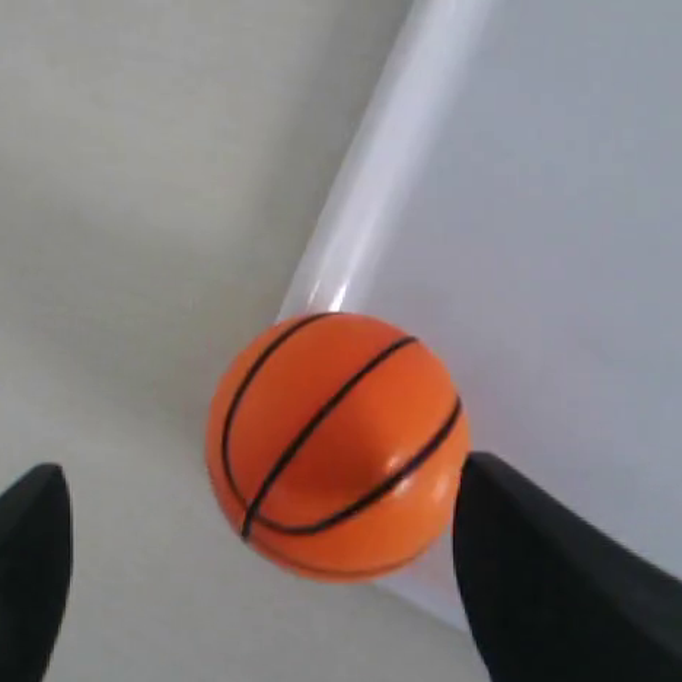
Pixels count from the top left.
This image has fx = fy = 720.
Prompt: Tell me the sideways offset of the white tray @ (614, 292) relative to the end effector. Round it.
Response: 9 cm right

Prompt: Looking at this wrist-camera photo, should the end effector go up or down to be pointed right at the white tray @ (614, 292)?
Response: Up

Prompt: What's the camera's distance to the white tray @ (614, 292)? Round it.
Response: Approx. 18 cm

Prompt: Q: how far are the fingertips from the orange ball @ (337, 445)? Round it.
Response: Approx. 3 cm

